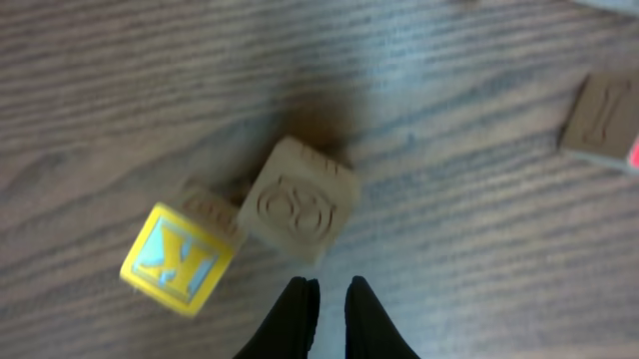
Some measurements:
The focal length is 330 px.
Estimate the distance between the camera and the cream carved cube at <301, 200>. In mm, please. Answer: Around 99 millimeters.
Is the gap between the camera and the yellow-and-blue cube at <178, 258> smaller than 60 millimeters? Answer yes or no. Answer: No.
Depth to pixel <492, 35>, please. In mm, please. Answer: Around 115 millimeters.
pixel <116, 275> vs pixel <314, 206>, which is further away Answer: Pixel <116, 275>.
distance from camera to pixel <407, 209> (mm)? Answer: Around 130 millimeters.
